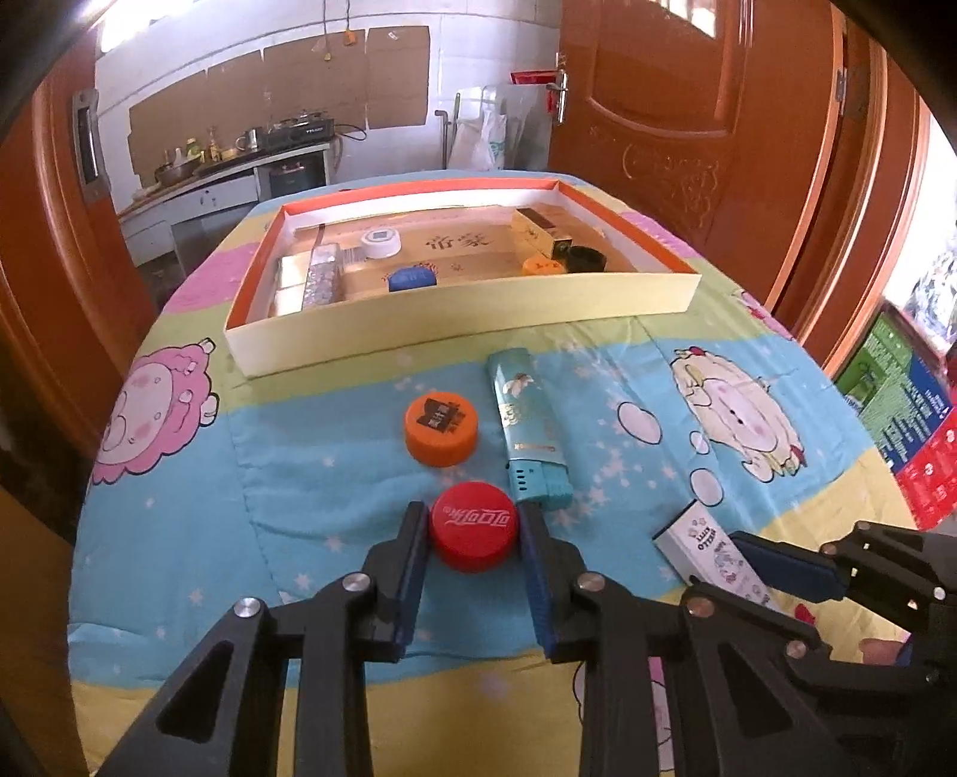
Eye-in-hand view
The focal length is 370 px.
### Tell me: the red Coca-Cola cap located at [474, 528] or the teal lighter located at [527, 426], which is nearer the camera?
the red Coca-Cola cap

### Tell me the distance from the camera to the orange cap located at [441, 429]. No need to be exact. Write numbers in words.
fourteen centimetres

### Do you know how wide the orange cap located at [441, 429] is? No need to be exact. Write numbers in words.
three centimetres

### Which lies at a shorter distance from the camera: the kitchen counter located at [240, 168] or the shallow orange-rimmed box located at [461, 323]?
the shallow orange-rimmed box

### What width must the gripper clear to close on the teal lighter located at [527, 426]? No need to be exact. Write numbers in words.
two centimetres

